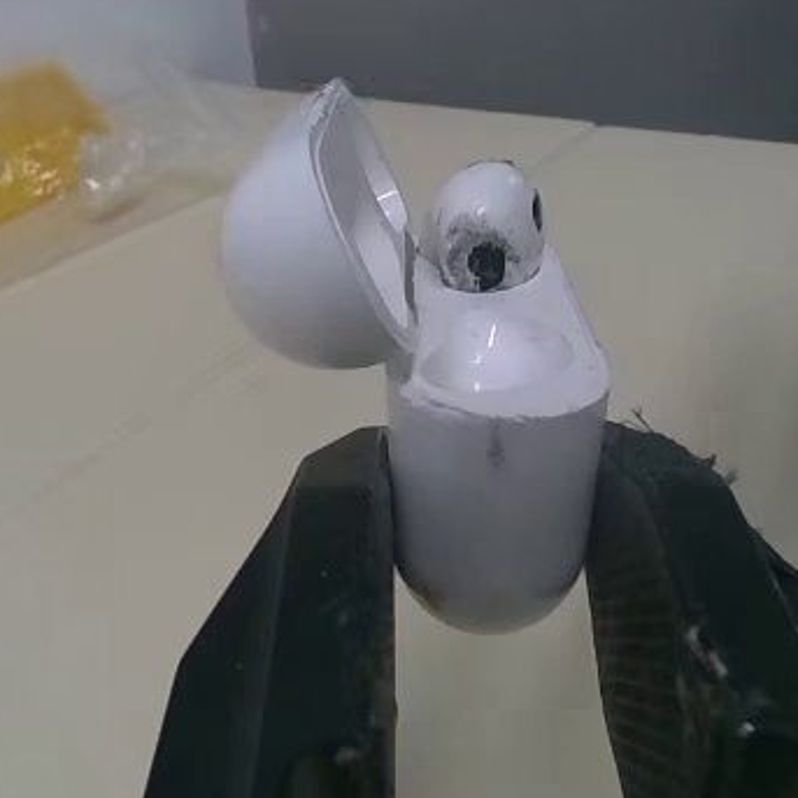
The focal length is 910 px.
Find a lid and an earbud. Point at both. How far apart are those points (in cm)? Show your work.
Lid: at (315, 245), depth ≈ 7.4 cm
Earbud: at (487, 224), depth ≈ 8.1 cm
Offset across the image ≈ 1.5 cm
Depth offset = 8.1 - 7.4 = 0.7 cm
Distance = √(offset across the image² + depth offset²) = √(1.5² + 0.7²) = 1.7 cm
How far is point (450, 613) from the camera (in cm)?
8.8
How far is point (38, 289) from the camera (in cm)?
43.0
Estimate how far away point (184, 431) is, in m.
0.315
